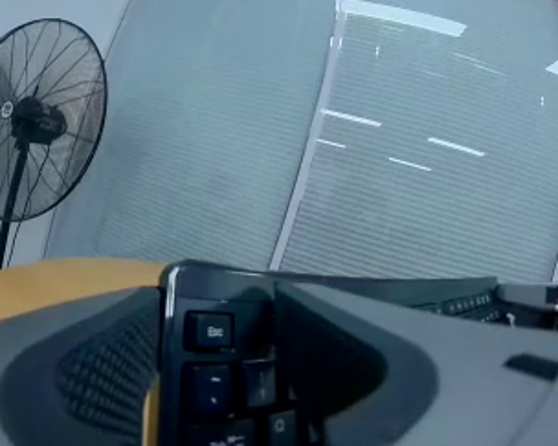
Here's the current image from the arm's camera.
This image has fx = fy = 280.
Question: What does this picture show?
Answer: A gripper's two dark fingers are positioned over the corner of a black keyboard on a desk, with a standing fan and a large glass partition with blinds in the background.

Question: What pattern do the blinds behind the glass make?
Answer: Thin horizontal lines

Question: How far does the standing fan seen at (26, 129) lie from the point of view of this shot? Answer in centimeters. Number only.
Answer: 68.2

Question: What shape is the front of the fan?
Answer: The front of the fan is round.

